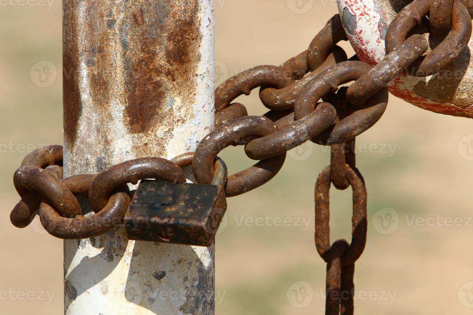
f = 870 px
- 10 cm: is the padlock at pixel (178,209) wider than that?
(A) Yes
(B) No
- B
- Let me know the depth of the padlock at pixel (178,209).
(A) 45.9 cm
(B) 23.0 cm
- A
